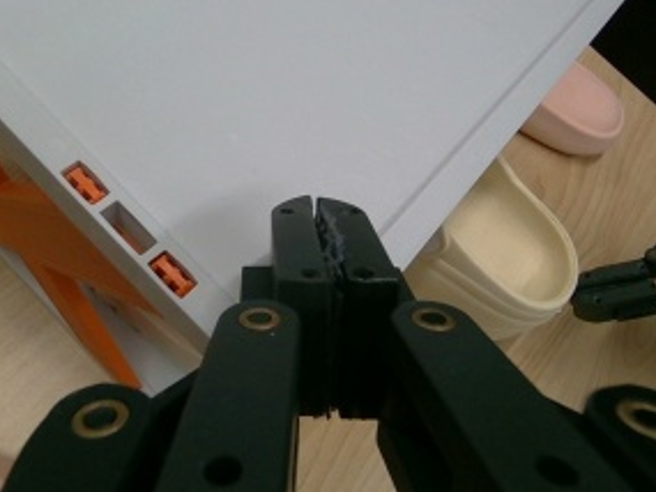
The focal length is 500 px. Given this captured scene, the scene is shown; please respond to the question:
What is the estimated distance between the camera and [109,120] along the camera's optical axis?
107 mm

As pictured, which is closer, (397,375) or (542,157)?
(397,375)

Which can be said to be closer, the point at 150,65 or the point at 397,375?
the point at 397,375

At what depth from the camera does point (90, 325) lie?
0.653 feet

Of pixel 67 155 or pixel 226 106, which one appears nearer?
pixel 67 155

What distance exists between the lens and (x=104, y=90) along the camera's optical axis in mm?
110

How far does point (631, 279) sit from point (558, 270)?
42 mm

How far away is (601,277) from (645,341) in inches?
4.88

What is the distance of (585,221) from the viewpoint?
42.0 cm

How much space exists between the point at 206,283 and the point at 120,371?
0.508ft

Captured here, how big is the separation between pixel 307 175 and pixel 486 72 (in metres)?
0.077

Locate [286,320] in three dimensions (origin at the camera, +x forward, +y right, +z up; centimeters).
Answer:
(7.2, -0.6, -1.1)

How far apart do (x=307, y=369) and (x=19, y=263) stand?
21.6cm

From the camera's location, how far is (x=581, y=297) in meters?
0.308

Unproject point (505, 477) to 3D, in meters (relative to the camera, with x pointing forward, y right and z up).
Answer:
(0.050, 0.016, -0.022)

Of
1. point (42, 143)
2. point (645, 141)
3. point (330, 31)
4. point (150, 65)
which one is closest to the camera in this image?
point (42, 143)

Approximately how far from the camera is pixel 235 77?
126mm

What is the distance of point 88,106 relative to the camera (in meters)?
0.107

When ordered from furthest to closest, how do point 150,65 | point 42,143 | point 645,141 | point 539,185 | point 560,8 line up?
point 645,141, point 539,185, point 560,8, point 150,65, point 42,143

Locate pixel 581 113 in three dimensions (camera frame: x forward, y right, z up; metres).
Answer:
(0.425, 0.201, 0.107)

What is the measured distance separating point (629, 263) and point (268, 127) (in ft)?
0.871

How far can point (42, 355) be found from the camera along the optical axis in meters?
0.231

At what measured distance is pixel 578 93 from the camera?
43.5cm
